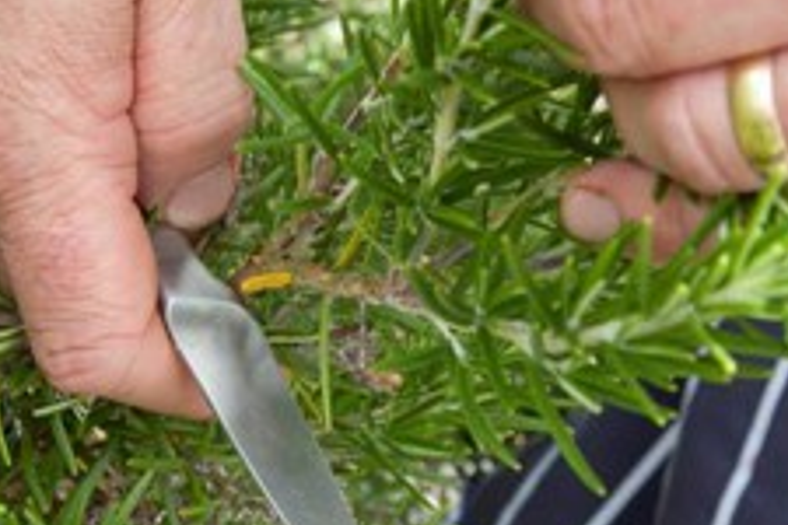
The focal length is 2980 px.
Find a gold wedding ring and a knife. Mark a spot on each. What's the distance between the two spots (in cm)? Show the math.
Gold wedding ring: pixel (761, 120), depth: about 47.6 cm
Knife: pixel (267, 428), depth: about 54.3 cm
Gap across the image: about 9.8 cm
Depth gap = 54.3 - 47.6 = 6.7 cm
Total distance = sqrt(gap across the image^2 + depth gap^2) = sqrt(9.8^2 + 6.7^2) = 11.9 cm
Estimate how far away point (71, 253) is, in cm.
55.8
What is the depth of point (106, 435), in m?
0.60
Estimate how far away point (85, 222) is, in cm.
56.0
